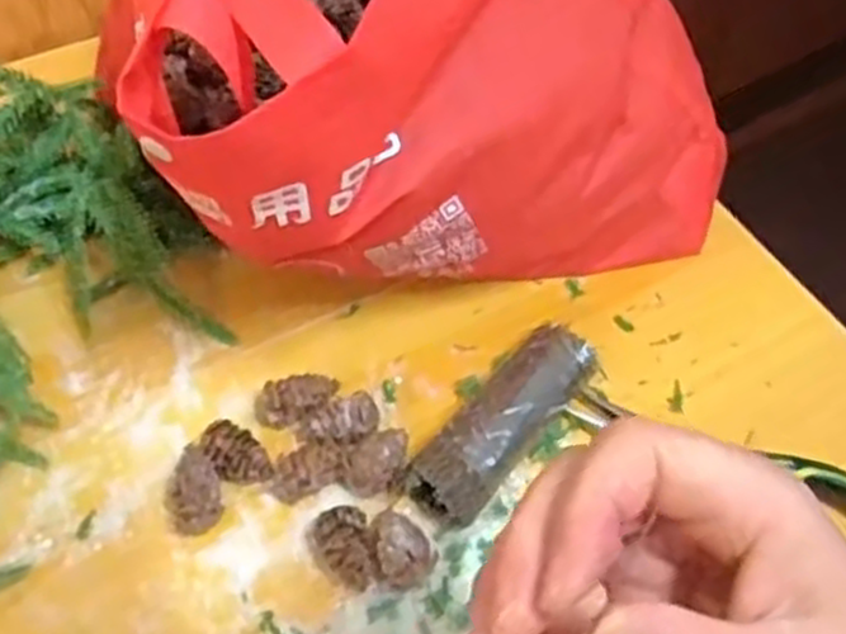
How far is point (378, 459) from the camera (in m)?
0.41
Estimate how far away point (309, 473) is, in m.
0.41
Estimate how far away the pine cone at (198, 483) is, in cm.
40.9
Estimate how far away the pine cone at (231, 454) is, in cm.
42.2
